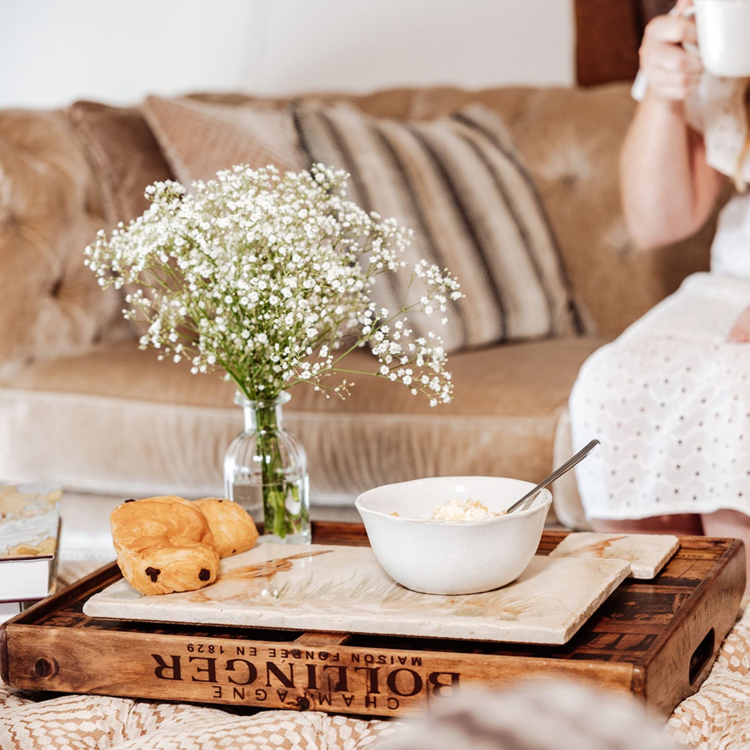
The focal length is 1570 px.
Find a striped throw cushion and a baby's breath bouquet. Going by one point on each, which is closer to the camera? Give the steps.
Striped throw cushion: at (452, 217), depth ≈ 201.6 cm
Baby's breath bouquet: at (274, 291), depth ≈ 123.8 cm
Compare the depths: 123.8 < 201.6
Closer to the camera: baby's breath bouquet
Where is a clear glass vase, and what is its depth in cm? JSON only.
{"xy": [269, 473], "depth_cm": 130.4}
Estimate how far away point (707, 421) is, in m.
1.545
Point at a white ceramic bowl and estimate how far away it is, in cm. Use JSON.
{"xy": [452, 541], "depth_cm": 108.3}
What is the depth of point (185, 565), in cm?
113.6
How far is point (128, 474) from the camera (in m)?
1.861
